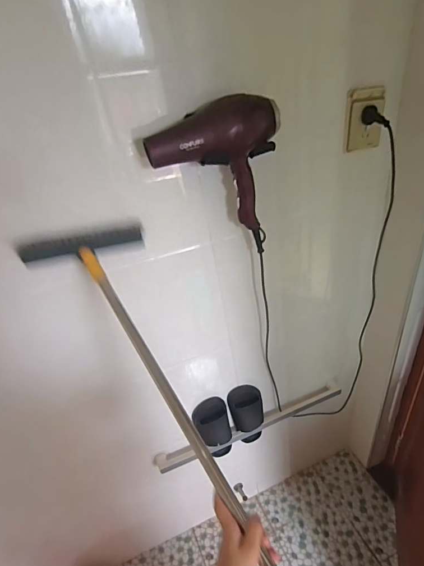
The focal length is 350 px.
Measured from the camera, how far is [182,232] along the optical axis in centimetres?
79.6

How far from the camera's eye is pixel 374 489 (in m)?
1.289

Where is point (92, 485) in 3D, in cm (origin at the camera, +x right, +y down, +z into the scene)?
(-49.7, 85.7, 135.9)

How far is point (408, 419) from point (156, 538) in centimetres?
116.8

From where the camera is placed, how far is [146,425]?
1.387 metres

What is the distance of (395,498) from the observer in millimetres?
1206

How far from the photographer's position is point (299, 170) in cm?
126.7

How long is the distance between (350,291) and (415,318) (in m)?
0.250

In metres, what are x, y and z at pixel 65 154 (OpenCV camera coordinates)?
(-0.243, -0.199, 0.725)

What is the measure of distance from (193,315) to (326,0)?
87.5cm

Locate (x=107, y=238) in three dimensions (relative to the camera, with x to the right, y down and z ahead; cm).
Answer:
(-18.8, -6.3, 73.4)

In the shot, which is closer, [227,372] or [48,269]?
[48,269]

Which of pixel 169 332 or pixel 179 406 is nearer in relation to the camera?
pixel 179 406

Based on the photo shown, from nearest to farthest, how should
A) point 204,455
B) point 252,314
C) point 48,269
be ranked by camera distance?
point 204,455
point 48,269
point 252,314

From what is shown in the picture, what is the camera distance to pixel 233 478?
4.283 ft

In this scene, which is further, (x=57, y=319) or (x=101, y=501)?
(x=101, y=501)

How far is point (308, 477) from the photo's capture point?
1413 millimetres

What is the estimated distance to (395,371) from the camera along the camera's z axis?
3.860ft

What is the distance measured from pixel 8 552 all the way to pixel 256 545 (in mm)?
1418

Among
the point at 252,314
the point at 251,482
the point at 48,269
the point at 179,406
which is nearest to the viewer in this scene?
the point at 179,406

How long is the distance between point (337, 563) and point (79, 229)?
142.3cm

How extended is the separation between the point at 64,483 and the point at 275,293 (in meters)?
1.179

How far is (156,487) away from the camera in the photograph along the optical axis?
4.469 feet
